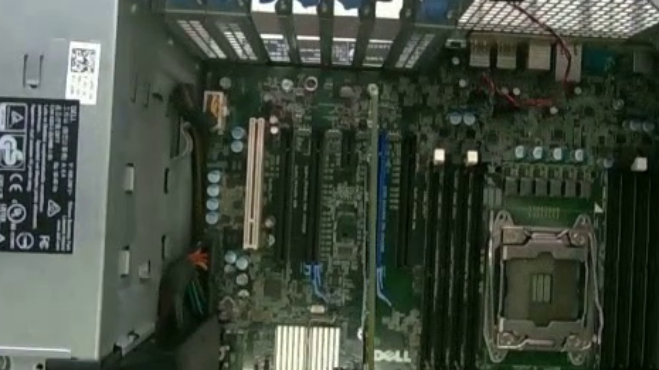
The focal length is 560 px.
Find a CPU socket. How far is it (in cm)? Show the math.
Pixel: (543, 302)
Endpoints: (540, 351), (544, 227)
Size in pixels = √((544 − 540)² + (351 − 227)²) = 124 px
Actual size ≈ 8.4 cm
Distance from the camera = focal length × actual size / size in pixels = 560 × 8.4 / 124 = 37.9 cm
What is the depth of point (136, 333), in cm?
27.2
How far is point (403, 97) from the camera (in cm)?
38.4
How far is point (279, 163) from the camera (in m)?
0.375
